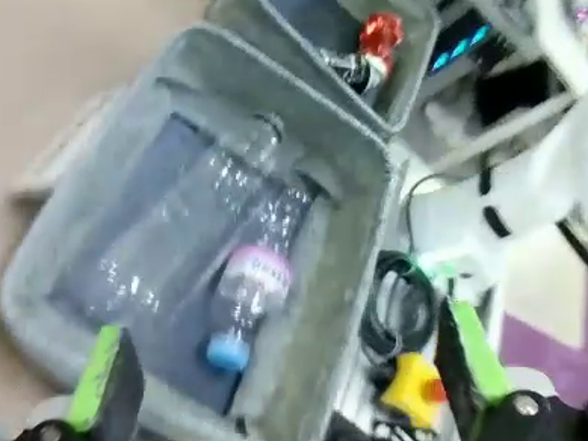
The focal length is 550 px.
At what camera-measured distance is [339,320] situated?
0.411m

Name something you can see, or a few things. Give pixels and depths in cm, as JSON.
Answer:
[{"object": "red can", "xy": [381, 38], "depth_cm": 66.1}]

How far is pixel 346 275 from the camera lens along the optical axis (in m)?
0.441

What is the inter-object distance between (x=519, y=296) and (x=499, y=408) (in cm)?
89.1

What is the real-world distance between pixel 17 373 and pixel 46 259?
0.083 metres

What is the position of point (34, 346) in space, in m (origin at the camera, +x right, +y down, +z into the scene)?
(-0.140, 0.071, 0.270)

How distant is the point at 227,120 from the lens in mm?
488

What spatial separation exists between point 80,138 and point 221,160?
154 mm

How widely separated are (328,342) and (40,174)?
245 millimetres

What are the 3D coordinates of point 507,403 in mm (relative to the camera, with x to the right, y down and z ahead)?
(45, 39, 105)

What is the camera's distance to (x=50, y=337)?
13.13 inches

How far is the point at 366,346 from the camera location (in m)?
0.736

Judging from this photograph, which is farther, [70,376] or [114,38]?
[114,38]

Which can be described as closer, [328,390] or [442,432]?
[328,390]

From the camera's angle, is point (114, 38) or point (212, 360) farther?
point (114, 38)

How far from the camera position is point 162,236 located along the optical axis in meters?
0.432

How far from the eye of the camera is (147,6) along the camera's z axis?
502 mm

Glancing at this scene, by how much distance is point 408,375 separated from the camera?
69.9 centimetres
